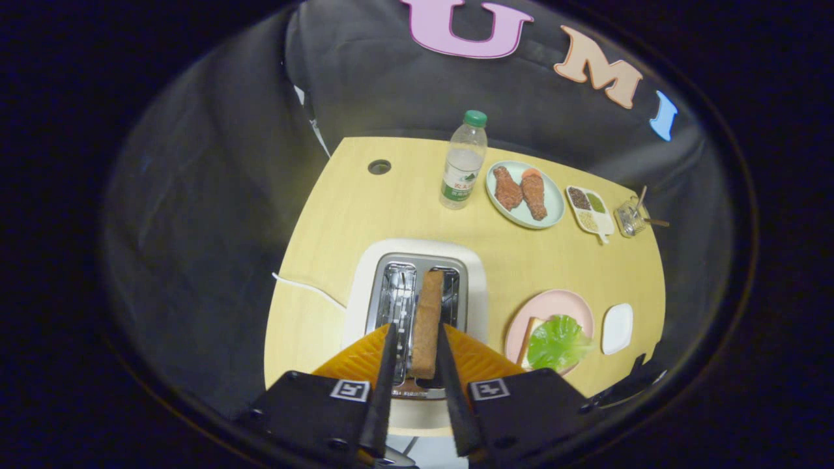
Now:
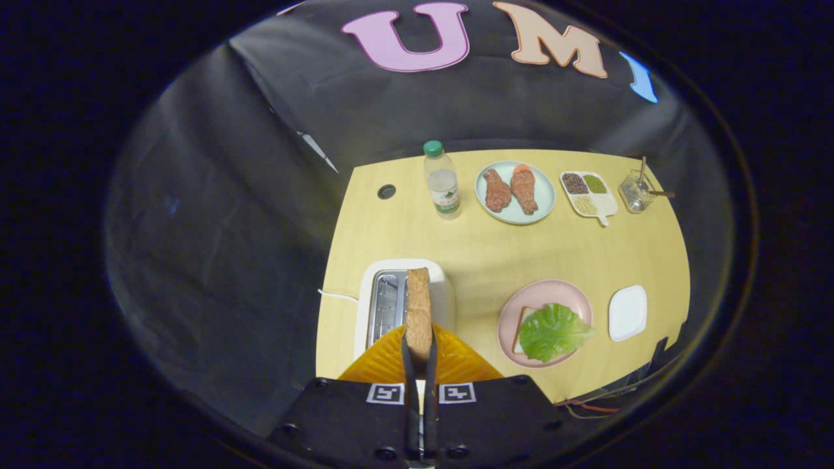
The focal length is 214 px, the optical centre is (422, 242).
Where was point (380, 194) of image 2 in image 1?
[371, 169]
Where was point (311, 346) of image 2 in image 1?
[258, 341]
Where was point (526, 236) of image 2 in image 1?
[534, 240]
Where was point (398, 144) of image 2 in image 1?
[400, 123]
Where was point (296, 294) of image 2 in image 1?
[244, 277]
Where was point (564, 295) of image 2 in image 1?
[570, 306]
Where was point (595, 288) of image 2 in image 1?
[593, 302]
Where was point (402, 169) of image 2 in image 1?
[401, 147]
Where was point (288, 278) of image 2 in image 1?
[238, 255]
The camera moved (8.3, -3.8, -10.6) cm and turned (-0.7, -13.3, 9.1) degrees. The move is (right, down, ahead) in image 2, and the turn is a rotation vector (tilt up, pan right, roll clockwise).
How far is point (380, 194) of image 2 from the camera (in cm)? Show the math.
Same point in image 1: (371, 169)
Lens distortion: too large to triangulate
Depth ≈ 62.8 cm
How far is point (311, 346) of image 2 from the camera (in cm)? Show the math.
Same point in image 1: (258, 341)
Lens distortion: too large to triangulate
Depth ≈ 66.2 cm
